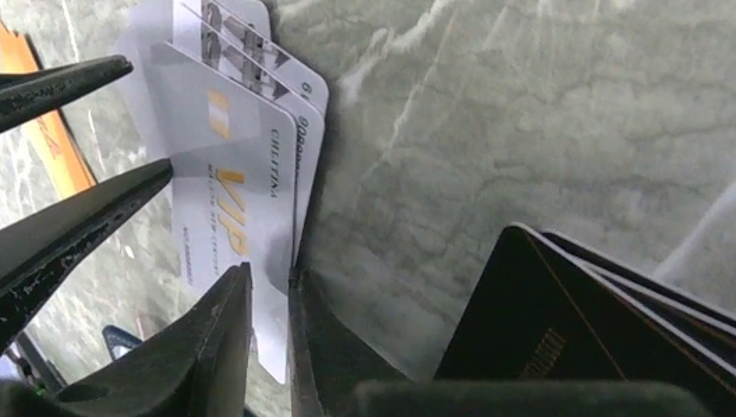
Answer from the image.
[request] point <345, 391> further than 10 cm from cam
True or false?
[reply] False
